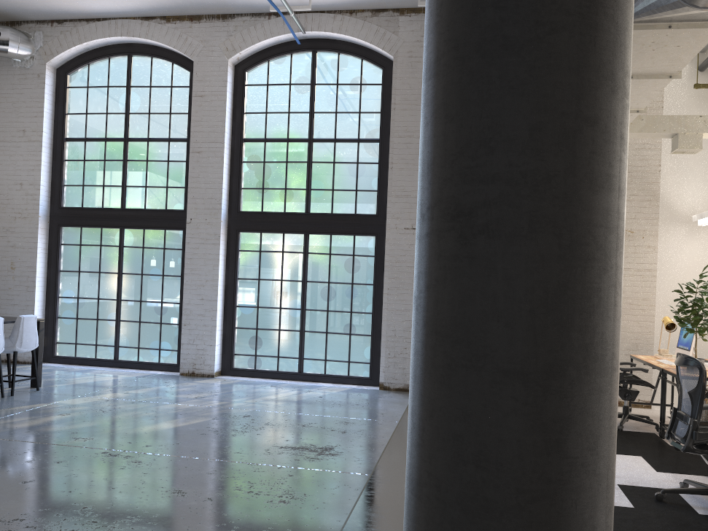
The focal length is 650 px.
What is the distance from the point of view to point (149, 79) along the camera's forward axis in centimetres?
1026

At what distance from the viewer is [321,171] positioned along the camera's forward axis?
9.71m

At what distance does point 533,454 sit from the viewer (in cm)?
143

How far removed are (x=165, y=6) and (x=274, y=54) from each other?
1704 millimetres

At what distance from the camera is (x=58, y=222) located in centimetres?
1040

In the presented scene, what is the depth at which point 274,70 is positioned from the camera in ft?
32.5

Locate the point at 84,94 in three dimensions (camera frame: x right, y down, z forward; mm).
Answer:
(-4329, -2749, 10459)

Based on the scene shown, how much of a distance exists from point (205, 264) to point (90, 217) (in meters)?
2.20

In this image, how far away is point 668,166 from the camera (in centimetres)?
854

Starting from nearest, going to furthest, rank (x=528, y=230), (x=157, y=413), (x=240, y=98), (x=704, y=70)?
(x=528, y=230) → (x=157, y=413) → (x=704, y=70) → (x=240, y=98)

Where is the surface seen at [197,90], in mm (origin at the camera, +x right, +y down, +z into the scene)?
(-2356, -2634, 9772)

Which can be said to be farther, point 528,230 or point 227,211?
point 227,211

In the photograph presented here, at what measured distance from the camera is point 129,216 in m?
10.2

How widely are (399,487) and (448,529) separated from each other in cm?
341

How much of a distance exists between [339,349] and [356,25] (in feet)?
15.4

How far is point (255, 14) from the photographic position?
9644 mm

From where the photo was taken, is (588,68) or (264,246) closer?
(588,68)

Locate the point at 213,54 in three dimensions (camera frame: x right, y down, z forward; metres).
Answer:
(-2.11, -3.16, 9.74)

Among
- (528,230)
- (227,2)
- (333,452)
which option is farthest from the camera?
(227,2)

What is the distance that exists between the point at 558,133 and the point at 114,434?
5.56 m

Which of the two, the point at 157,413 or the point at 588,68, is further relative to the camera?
the point at 157,413

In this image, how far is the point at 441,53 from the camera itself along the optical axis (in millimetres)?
1596

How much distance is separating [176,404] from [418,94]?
17.3ft
